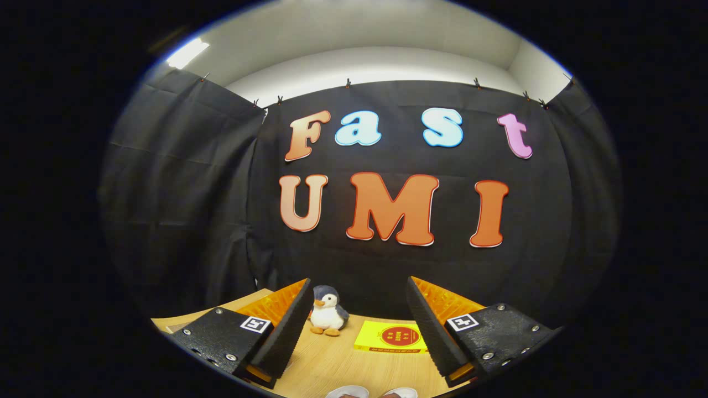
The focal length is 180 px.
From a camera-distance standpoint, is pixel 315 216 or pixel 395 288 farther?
pixel 315 216

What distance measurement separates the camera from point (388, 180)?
781 mm

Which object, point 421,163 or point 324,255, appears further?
point 324,255

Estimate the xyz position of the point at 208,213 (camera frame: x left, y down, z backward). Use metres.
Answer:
(0.896, 0.049, -0.796)

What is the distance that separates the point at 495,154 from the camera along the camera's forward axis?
63.5 centimetres

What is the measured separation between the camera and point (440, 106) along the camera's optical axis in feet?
2.42

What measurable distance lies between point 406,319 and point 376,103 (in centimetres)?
127.8

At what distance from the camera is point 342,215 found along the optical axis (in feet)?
2.74

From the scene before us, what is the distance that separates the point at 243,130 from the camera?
0.99 meters

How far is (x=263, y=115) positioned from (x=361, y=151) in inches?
38.93

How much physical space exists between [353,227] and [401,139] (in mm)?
521

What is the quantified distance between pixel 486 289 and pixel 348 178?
2.880 feet

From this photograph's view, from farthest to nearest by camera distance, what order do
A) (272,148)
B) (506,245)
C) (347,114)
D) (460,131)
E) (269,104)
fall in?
(269,104) > (272,148) > (347,114) > (460,131) > (506,245)

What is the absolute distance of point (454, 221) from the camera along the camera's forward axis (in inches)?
26.43

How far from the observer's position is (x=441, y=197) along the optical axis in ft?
2.29

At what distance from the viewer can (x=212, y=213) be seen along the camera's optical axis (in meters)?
0.82

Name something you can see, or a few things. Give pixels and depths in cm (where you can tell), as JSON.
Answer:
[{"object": "flat yellow box", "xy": [394, 337], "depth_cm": 43.5}, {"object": "counter", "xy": [326, 362]}, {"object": "plush penguin", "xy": [327, 318], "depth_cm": 50.2}]

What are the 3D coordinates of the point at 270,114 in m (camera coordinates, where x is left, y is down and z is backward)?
(0.712, -0.834, -1.140)
